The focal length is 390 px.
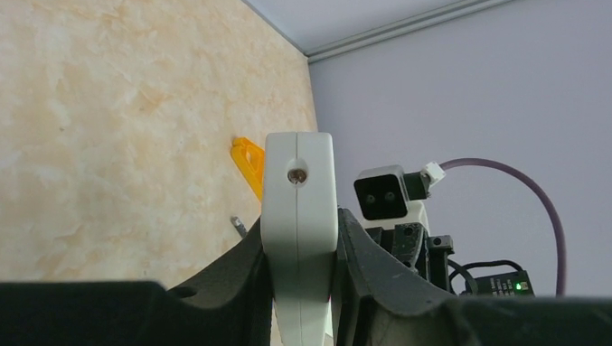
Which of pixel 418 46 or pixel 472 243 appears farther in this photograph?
pixel 418 46

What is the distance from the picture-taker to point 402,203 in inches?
13.04

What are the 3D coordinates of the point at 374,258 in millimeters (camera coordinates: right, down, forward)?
(18, 22, 102)

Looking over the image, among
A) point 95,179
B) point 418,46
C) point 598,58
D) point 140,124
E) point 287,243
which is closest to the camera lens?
point 287,243

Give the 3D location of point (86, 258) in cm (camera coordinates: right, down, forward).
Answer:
(-18.8, 7.3, 33.4)

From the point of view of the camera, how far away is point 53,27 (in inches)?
13.56

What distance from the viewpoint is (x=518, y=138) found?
0.821 m

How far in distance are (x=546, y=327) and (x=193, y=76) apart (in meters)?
0.537

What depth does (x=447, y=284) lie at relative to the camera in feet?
0.972

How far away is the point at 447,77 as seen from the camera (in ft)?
2.924

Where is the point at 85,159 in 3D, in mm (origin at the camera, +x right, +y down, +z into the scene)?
(-199, -12, 351)

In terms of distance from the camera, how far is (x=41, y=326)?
1.27 inches

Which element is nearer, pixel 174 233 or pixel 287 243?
pixel 287 243

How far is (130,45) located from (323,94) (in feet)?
2.076

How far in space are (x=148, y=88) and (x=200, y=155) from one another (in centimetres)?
10.7

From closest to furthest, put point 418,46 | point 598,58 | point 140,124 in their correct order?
point 140,124
point 598,58
point 418,46

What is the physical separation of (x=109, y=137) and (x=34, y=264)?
134 mm

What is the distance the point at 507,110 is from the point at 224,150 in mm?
624

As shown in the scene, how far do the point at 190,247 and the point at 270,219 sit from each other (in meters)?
0.383

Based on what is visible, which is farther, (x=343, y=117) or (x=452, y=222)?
(x=343, y=117)

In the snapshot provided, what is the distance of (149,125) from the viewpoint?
0.432m

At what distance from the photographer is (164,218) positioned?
1.402ft

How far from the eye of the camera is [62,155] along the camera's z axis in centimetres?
33.1
